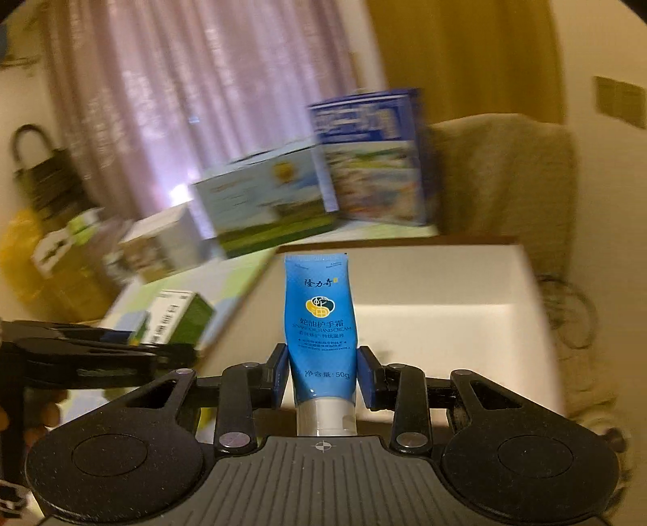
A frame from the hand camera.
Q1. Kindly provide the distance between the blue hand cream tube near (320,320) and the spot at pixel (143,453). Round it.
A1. 0.10m

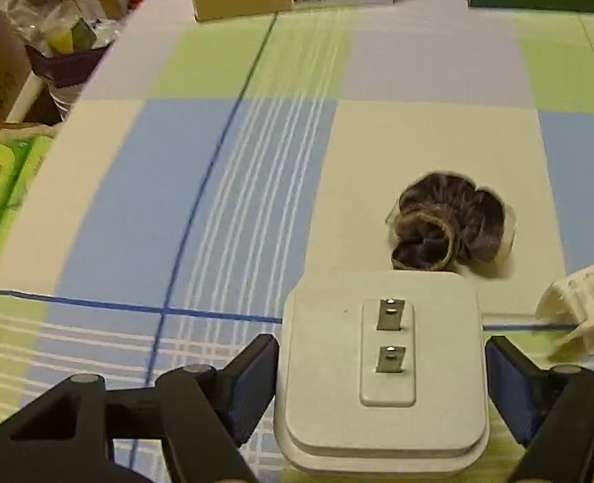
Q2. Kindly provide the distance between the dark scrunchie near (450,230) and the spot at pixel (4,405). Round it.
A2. 0.26m

